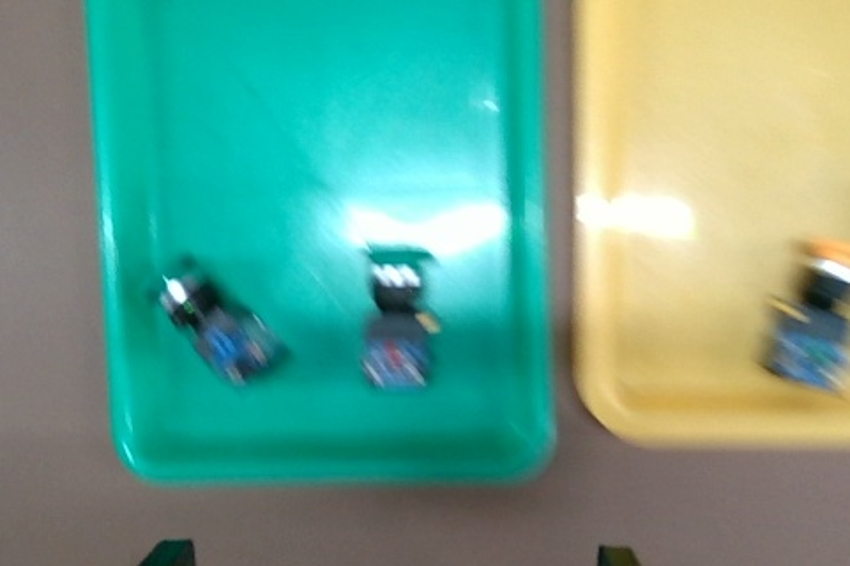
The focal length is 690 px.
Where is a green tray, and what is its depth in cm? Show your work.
Location: (320, 46)
Edge pixels: (97, 190), (542, 177)
Apparent size = √((542 - 97)² + (190 - 177)²) = 445 px
Actual size ≈ 25.0 cm
Depth = focal length × actual size / apparent size = 690 × 25.0 / 445 = 38.8 cm
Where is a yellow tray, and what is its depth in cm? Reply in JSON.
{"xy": [762, 46], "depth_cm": 38.0}
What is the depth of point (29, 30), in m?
0.406
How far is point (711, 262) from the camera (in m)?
0.390
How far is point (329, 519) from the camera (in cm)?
41.5
